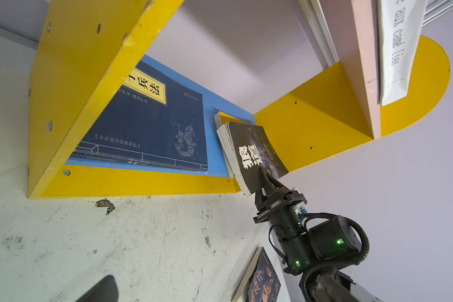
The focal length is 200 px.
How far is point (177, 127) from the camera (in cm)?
29.7
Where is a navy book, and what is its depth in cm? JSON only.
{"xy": [148, 128], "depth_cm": 25.8}
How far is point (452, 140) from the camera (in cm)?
52.4
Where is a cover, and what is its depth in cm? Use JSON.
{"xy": [264, 284], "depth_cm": 59.9}
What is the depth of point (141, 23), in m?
0.099
